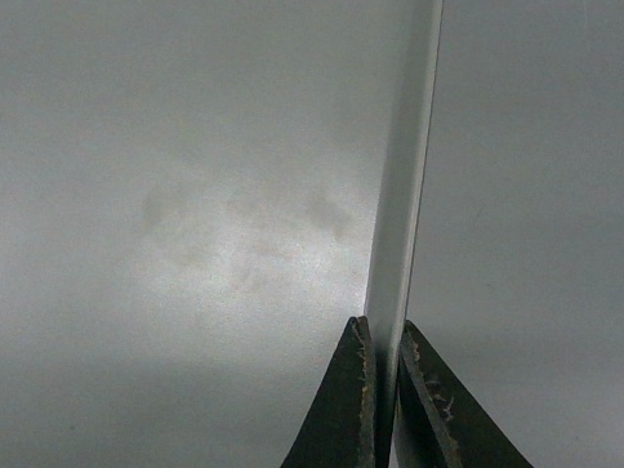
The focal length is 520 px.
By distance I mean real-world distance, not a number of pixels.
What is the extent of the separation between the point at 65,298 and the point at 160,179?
36 millimetres

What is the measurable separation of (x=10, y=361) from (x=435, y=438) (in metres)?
0.101

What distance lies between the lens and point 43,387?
11.8 cm

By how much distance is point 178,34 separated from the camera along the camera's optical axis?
0.141 metres

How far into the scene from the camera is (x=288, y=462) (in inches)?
2.57

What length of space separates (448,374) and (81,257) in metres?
0.091

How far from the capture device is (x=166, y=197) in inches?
4.97

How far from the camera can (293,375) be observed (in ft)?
0.351

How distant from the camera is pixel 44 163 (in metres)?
0.137

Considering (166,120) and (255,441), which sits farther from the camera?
(166,120)

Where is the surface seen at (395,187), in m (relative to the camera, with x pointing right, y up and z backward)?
(0.018, 0.010, -0.111)

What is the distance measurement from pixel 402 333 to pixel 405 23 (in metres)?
0.080

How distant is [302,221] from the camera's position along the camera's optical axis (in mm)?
116

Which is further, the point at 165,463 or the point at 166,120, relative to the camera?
the point at 166,120

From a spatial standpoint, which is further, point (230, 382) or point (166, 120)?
point (166, 120)

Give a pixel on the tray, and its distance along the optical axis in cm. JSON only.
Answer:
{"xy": [148, 159], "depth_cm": 13.1}

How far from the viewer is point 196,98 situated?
13.3 centimetres

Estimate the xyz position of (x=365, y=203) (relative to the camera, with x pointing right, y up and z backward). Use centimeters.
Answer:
(1.2, 0.7, -11.4)
